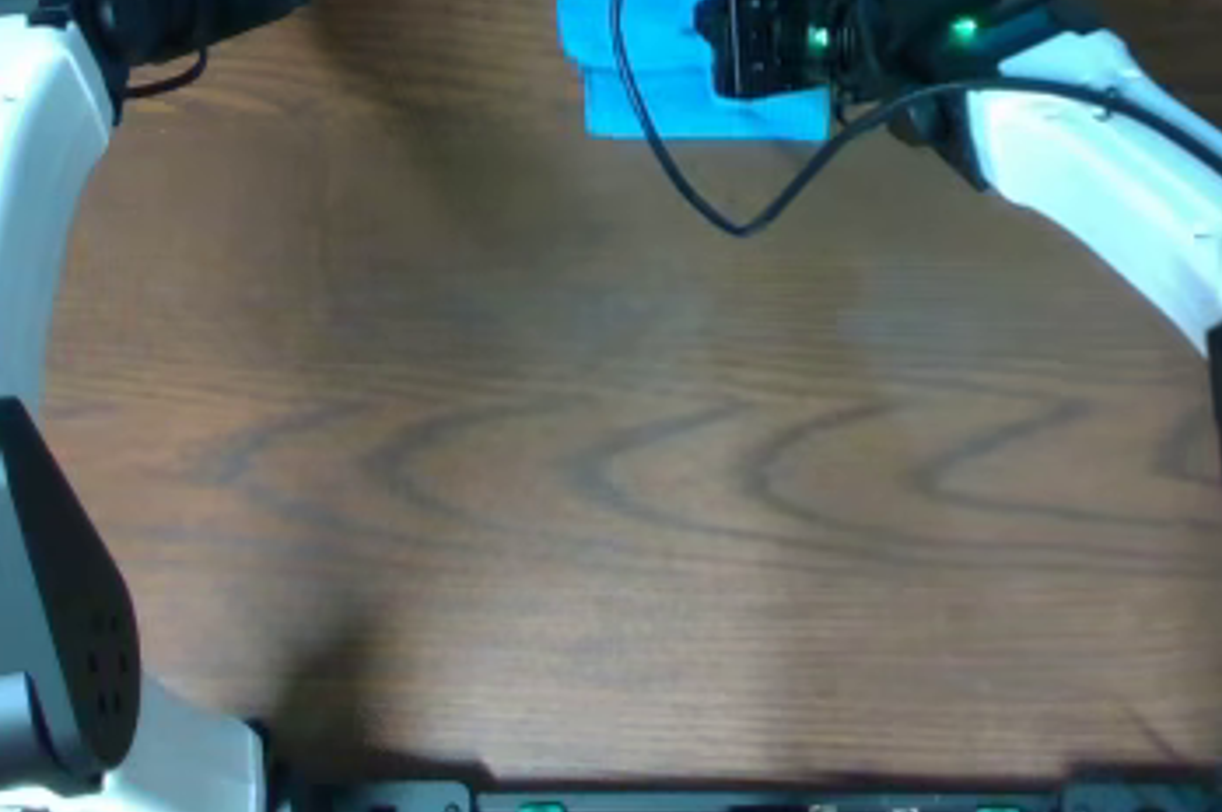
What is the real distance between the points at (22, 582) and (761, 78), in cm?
44.5
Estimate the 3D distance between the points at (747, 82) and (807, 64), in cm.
3.1
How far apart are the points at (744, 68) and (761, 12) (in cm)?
2.9
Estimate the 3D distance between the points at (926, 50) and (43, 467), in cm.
36.5
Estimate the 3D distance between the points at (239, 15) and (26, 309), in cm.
27.5
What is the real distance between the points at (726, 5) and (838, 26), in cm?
5.9
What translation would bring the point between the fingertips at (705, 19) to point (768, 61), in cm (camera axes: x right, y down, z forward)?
3.2, 3.2, -9.3
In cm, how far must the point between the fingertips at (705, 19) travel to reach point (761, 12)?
10.4
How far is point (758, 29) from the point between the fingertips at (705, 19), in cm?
10.5
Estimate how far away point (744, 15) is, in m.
0.778
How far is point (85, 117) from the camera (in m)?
0.568
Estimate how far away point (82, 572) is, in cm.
47.0
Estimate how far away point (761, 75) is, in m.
0.789
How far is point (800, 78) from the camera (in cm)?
79.5
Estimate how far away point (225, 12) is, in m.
0.744
